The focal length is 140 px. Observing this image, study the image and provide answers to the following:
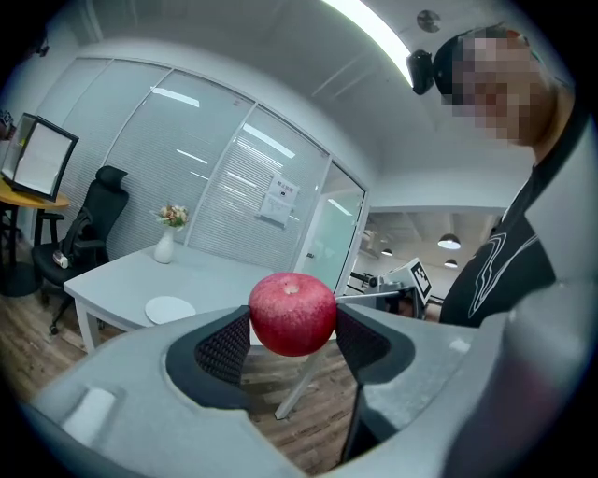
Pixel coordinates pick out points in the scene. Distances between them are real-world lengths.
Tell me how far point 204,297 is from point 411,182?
2.747 metres

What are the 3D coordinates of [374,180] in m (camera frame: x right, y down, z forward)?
(1.389, -1.044, 2.301)

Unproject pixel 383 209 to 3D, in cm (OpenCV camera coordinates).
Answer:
(142.7, -46.8, 213.3)

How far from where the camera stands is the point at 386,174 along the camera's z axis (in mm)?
2216

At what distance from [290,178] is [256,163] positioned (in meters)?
0.397

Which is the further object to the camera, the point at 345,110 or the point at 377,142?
the point at 377,142

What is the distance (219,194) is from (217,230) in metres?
0.324

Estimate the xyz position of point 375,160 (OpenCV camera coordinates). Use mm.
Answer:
(1459, -1475, 2293)

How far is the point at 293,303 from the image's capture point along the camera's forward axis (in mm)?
88

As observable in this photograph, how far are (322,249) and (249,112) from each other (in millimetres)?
2038

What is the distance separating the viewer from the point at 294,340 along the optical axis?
8.0 centimetres

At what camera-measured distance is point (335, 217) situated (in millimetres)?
2175

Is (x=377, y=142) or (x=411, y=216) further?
(x=411, y=216)

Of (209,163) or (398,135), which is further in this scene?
(398,135)

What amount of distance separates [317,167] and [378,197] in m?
1.267

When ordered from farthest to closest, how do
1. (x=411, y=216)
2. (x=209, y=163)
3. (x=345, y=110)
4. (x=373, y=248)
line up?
(x=373, y=248)
(x=411, y=216)
(x=345, y=110)
(x=209, y=163)

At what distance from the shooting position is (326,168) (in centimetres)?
173.5

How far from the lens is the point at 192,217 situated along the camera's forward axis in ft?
3.449

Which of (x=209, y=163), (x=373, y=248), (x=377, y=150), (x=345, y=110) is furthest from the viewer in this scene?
(x=373, y=248)

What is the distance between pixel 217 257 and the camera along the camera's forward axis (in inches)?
44.18

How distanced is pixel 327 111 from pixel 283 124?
0.904 metres

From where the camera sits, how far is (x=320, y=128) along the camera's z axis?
165.6 centimetres

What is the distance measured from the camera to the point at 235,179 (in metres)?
1.217
